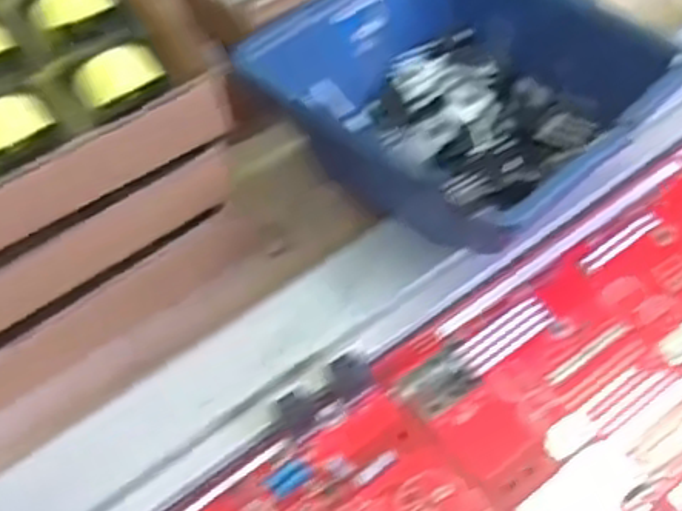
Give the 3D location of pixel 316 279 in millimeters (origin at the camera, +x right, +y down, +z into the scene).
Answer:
(-8, 10, 379)

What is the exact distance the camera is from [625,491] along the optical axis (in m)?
0.311

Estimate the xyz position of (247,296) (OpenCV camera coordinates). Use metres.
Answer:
(-0.036, 0.017, 0.393)

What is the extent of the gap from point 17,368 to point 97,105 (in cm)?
11.1

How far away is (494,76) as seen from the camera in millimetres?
404

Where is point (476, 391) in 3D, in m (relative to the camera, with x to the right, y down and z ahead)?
(0.051, 0.051, 0.345)

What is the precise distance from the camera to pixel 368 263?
37.3 centimetres

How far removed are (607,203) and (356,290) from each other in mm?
120

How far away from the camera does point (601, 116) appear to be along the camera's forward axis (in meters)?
0.377

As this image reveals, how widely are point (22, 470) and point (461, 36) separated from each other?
25.1 cm

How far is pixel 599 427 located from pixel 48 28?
0.229 meters

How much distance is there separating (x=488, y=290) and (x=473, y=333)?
2.2 cm

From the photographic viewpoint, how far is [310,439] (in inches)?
13.43

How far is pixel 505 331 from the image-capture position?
35.9cm

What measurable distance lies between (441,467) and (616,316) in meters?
0.094

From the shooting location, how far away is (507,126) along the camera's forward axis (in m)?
0.395

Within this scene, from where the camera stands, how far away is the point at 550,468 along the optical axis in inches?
12.62

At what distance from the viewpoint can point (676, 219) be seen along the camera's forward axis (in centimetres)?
38.3
